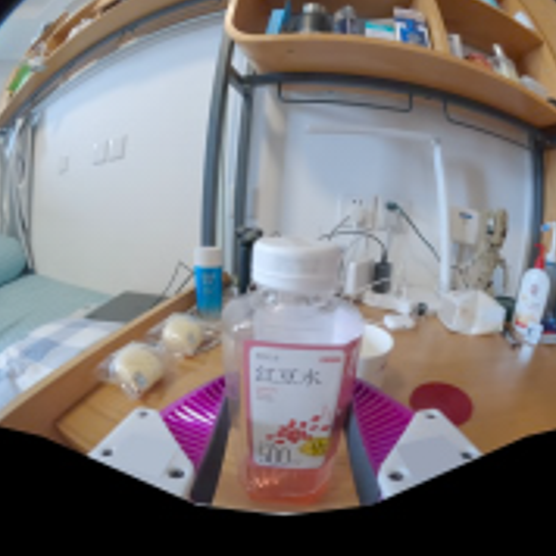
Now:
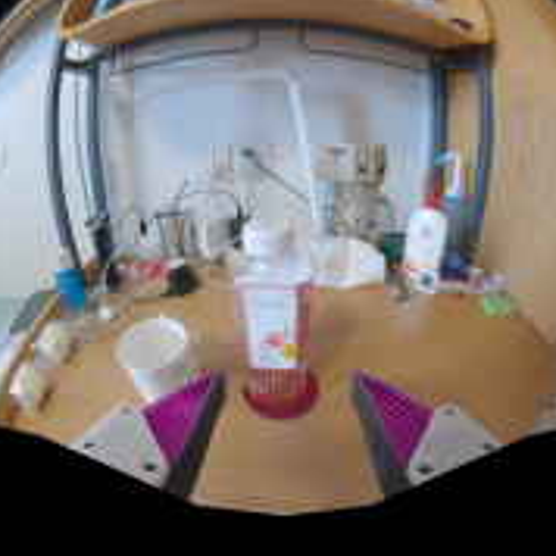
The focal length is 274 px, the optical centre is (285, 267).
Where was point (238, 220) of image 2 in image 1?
[382, 265]
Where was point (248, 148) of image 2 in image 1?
[391, 202]
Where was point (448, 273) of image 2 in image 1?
[546, 327]
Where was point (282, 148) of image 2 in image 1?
[420, 206]
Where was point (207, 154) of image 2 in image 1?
[354, 201]
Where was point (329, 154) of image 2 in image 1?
[459, 218]
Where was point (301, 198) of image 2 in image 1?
[434, 255]
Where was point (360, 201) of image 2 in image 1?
[486, 260]
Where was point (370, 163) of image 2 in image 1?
[496, 227]
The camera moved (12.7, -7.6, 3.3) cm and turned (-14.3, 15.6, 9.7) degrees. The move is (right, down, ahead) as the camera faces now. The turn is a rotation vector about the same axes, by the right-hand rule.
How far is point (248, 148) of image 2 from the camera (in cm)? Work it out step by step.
Match in image 1: (391, 202)
Lens distortion: too large to triangulate
Depth ≈ 54.8 cm
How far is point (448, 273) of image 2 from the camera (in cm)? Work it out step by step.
Match in image 1: (546, 327)
Lens distortion: too large to triangulate
Depth ≈ 46.1 cm
